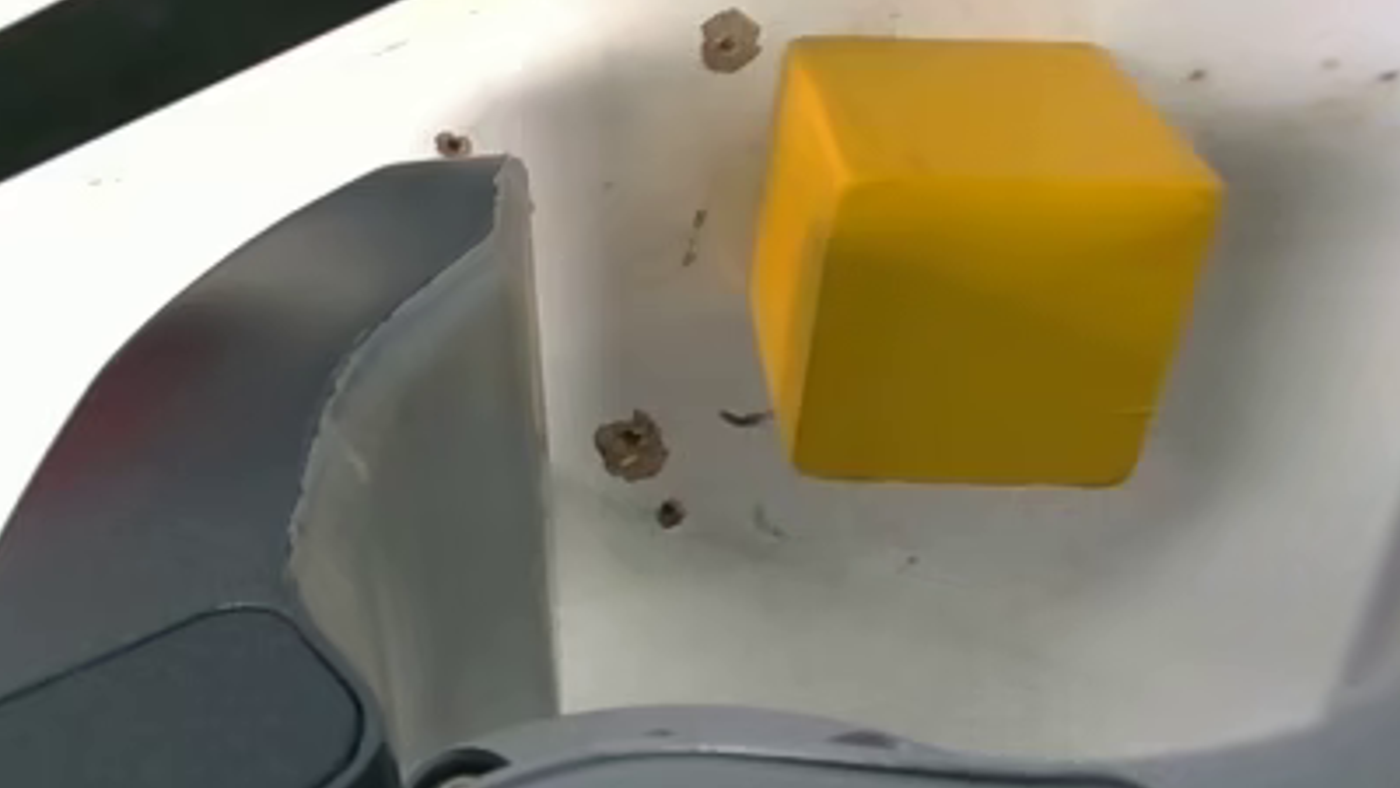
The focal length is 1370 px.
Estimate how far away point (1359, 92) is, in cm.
17.3
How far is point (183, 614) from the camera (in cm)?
7.5
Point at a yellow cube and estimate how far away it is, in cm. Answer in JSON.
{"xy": [985, 239], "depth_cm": 13.7}
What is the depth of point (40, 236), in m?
0.19
